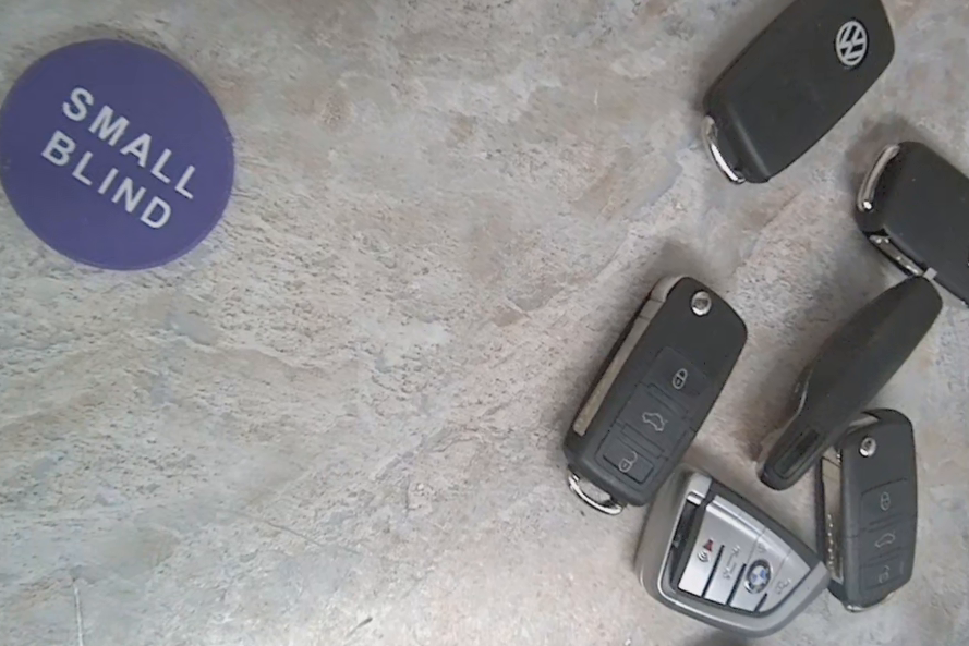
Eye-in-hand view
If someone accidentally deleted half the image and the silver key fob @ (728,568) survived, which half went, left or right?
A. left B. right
A
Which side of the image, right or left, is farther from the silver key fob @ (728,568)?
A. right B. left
B
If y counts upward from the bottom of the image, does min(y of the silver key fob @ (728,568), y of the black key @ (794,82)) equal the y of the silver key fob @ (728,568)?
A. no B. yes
B
